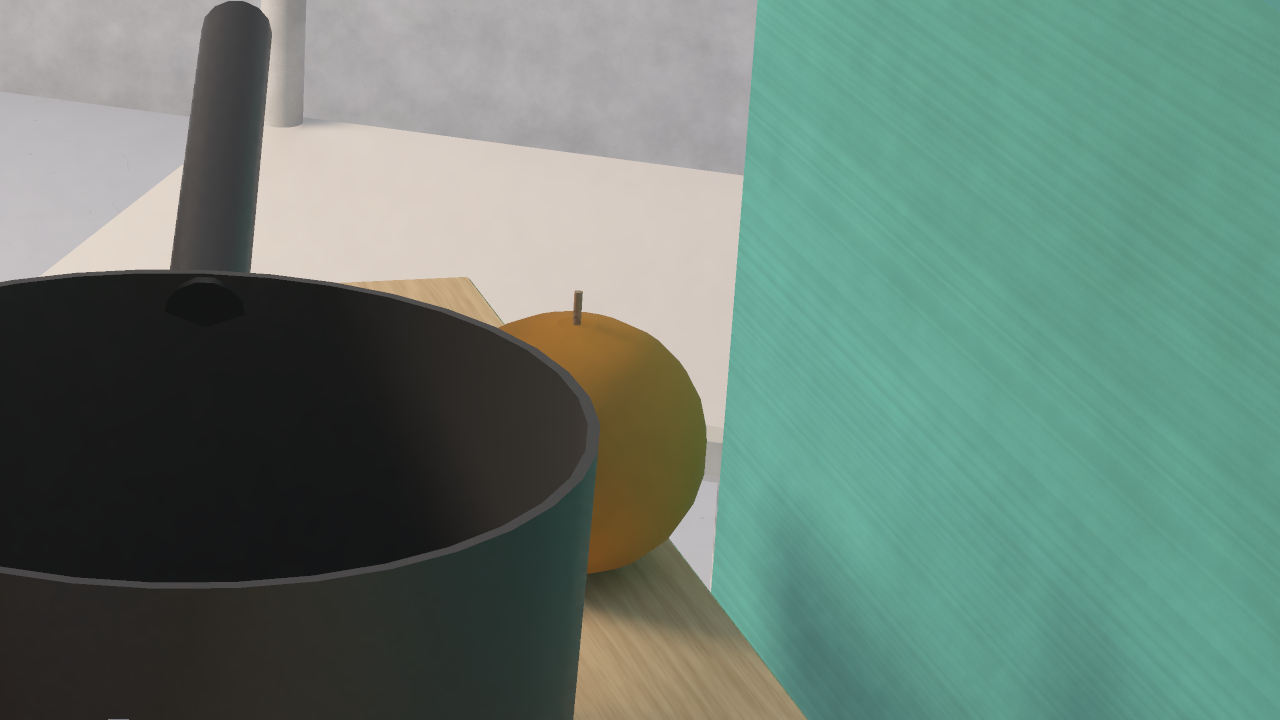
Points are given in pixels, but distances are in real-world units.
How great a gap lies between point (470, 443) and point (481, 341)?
29 millimetres

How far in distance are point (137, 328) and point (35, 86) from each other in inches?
111.24

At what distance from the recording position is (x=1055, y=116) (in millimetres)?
994

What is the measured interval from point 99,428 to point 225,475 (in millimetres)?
37

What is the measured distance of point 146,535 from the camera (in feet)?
2.94

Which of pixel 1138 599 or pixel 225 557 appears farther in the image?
pixel 1138 599

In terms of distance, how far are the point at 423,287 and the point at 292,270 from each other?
0.60m

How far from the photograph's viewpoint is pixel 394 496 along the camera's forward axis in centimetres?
88.1

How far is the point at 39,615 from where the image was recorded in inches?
27.34

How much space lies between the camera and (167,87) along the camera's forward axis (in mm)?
3597

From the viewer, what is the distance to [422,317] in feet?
2.83

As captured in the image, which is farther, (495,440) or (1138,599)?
(1138,599)

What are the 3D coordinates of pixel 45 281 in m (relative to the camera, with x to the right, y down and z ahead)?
(-0.156, -0.021, 0.861)

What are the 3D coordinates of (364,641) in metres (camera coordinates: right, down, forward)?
(-0.060, 0.061, 0.710)

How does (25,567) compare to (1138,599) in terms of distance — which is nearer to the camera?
(25,567)

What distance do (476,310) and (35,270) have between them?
1987mm

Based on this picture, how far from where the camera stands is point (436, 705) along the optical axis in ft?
2.39

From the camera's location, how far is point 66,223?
3245mm

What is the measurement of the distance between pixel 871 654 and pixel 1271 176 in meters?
0.34

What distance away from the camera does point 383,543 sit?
2.911ft

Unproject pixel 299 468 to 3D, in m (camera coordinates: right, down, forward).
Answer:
(-0.092, 0.029, 0.889)
